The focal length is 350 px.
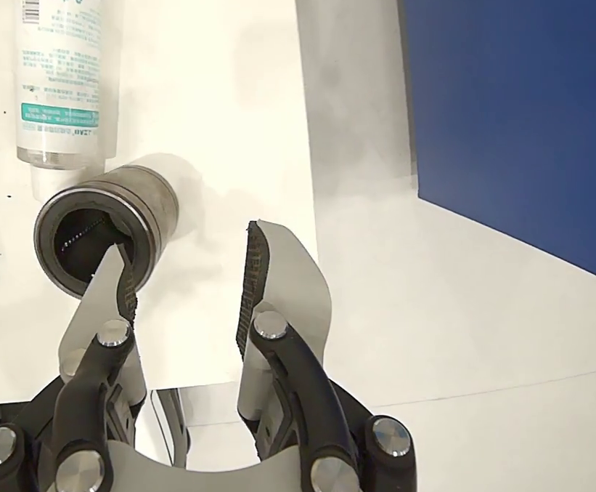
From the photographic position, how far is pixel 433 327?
1.034 metres

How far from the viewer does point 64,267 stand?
13.5 cm

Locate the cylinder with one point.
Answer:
[106,216]

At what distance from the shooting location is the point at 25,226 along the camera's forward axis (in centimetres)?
18.5

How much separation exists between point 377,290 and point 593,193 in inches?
22.68

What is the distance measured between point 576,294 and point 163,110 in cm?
122.8

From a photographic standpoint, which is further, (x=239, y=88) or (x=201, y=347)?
(x=201, y=347)

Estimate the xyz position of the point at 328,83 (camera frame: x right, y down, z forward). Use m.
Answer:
(0.060, -0.360, 0.799)

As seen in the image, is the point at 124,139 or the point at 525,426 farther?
the point at 525,426

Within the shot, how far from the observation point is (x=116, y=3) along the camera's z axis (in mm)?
156

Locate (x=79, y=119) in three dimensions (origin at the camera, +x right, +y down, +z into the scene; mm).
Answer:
(-102, -59, 144)

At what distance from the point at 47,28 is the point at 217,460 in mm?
1223

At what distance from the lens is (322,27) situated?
29.94 inches

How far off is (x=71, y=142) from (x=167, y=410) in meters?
0.747

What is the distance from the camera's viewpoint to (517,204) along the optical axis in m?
0.574

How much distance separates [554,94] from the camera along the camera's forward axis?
44.1cm

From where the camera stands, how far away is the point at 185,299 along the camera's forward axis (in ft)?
0.707

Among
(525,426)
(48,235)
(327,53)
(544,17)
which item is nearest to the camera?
(48,235)
